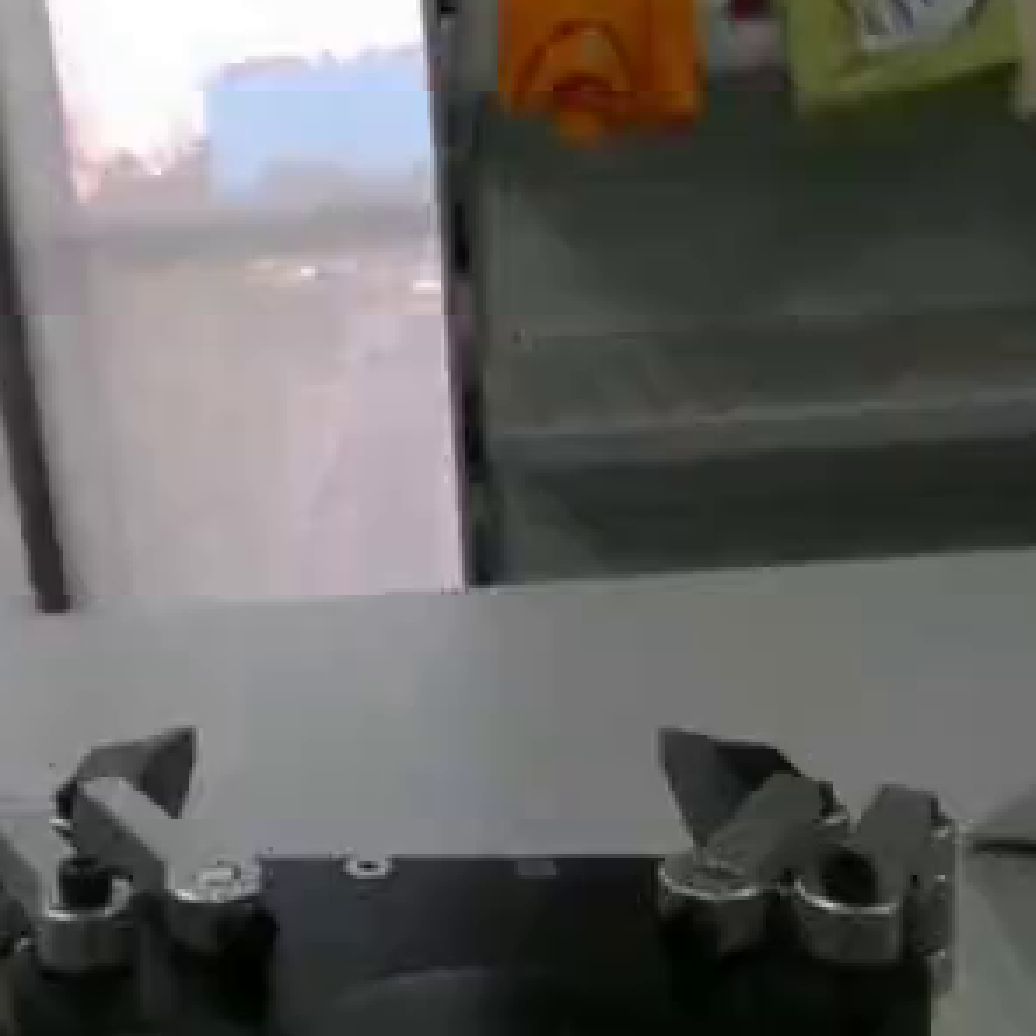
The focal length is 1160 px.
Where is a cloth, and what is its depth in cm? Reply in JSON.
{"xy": [593, 22], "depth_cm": 101.9}
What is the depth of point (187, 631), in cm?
59.4
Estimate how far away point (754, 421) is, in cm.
110.7
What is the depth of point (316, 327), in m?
1.722
